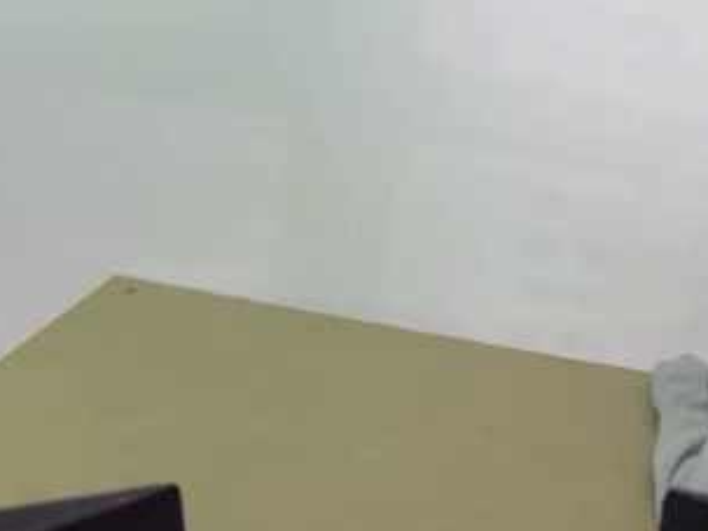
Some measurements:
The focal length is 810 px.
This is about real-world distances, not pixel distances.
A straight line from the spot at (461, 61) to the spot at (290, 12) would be 123 millimeters long.
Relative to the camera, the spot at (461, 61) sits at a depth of 538 millimeters.
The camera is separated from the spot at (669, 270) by 552 millimeters.
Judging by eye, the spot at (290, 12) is 544 millimeters from the camera.
